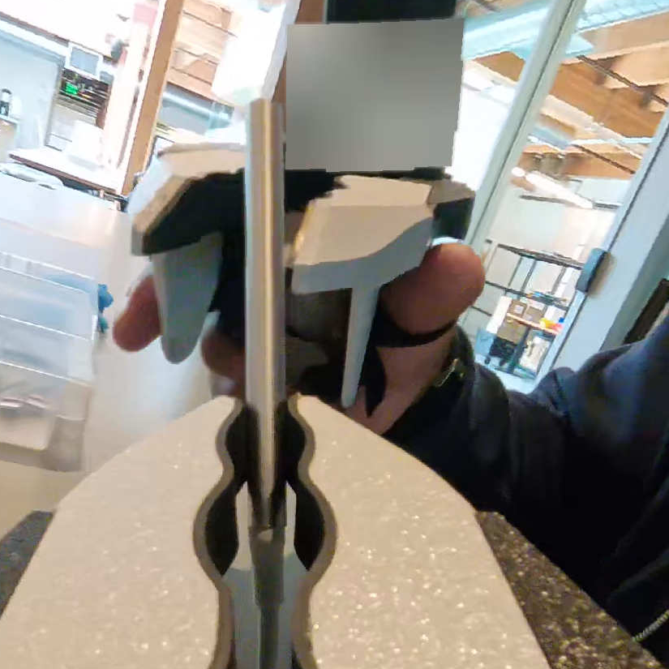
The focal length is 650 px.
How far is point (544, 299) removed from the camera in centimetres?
451.4

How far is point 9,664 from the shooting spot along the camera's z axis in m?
0.062

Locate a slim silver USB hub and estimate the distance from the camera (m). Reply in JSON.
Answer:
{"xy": [263, 274], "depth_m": 0.131}

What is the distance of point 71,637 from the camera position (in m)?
0.066

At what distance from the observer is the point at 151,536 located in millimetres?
83

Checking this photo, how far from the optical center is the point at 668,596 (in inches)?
12.54

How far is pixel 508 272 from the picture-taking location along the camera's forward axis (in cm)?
488.5

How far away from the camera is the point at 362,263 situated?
155mm
